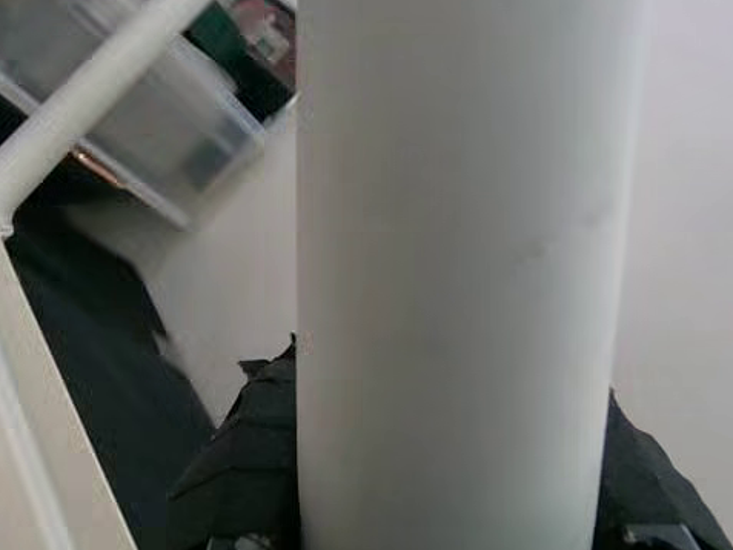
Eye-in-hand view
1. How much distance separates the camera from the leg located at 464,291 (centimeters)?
5.4 centimeters, roughly.
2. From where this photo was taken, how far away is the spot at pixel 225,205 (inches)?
Estimated at 29.7 inches.
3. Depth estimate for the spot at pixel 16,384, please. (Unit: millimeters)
About 382 millimeters.
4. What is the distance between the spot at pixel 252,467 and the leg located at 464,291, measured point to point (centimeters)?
roughly 2.9 centimeters
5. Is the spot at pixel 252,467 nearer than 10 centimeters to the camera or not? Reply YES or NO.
YES
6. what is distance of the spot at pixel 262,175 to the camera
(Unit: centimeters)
Approximately 75.3 centimeters.
